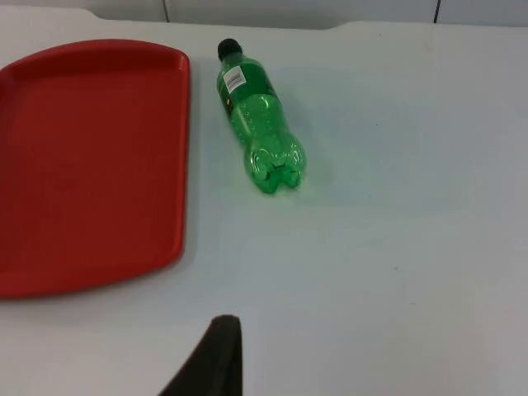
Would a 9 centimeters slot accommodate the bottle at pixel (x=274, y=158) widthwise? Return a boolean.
True

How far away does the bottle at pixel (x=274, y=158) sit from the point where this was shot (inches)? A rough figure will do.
19 inches.

